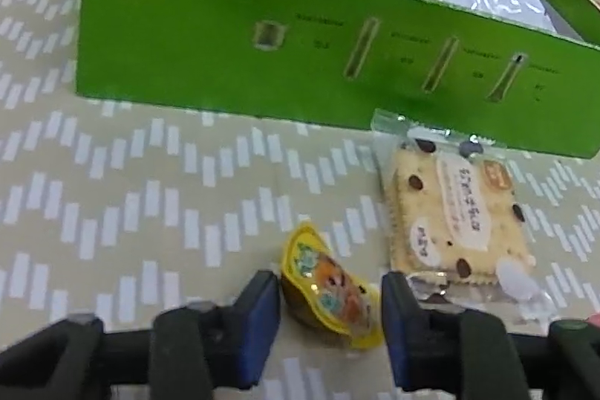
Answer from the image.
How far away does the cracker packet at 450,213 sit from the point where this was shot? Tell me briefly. Around 207 millimeters.
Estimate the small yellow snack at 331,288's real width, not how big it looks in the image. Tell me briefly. About 20 millimeters.
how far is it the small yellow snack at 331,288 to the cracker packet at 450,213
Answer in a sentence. It comes to 66 millimeters.
